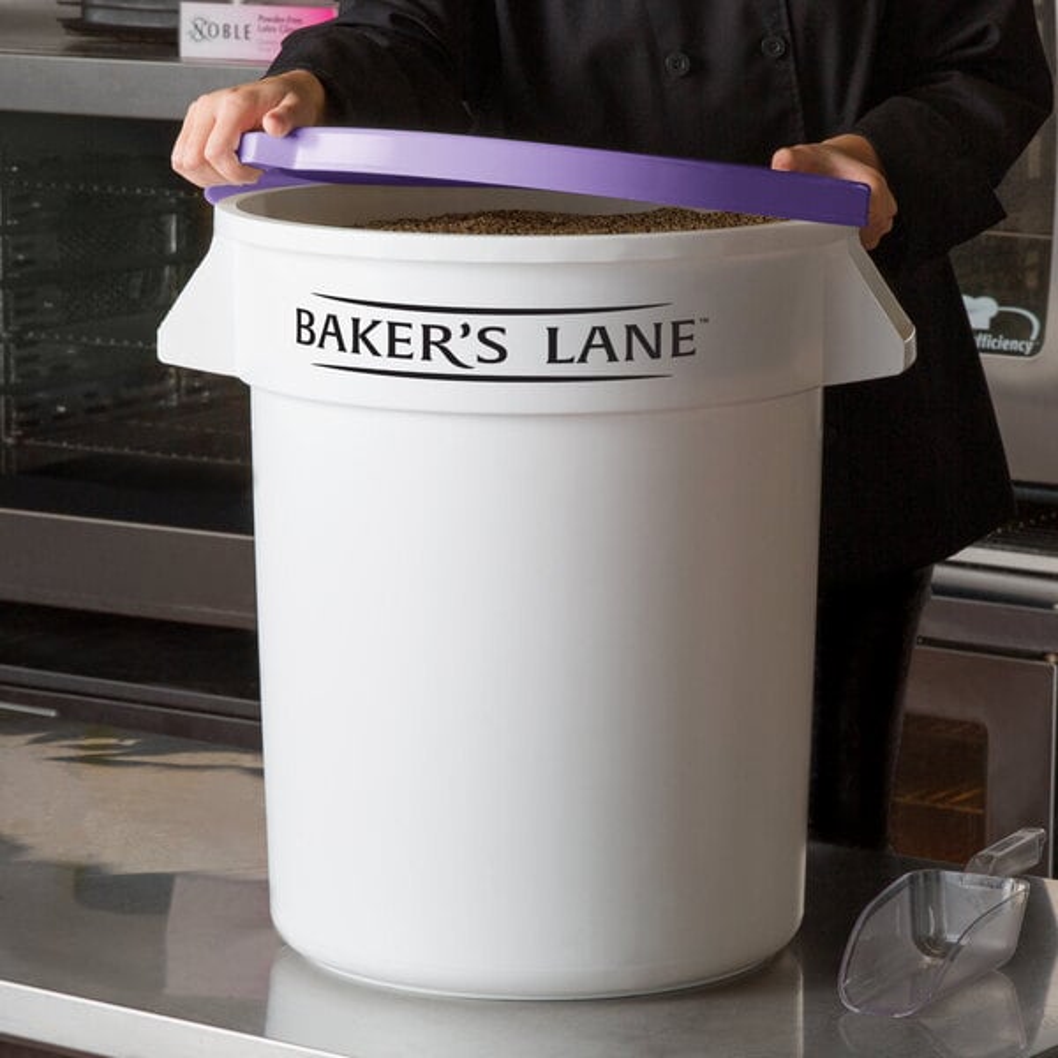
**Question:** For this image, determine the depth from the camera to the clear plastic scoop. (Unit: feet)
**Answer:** 7.6 feet

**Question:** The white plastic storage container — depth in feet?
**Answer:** 7.0 feet

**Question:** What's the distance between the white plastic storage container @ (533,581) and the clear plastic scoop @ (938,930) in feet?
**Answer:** 1.5 feet

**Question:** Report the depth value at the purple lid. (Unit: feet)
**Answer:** 6.8 feet

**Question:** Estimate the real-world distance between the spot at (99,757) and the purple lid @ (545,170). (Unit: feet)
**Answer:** 3.0 feet

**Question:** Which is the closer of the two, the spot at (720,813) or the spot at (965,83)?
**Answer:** the spot at (720,813)

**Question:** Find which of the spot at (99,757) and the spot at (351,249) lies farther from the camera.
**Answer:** the spot at (99,757)

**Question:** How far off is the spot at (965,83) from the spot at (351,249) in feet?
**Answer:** 2.7 feet

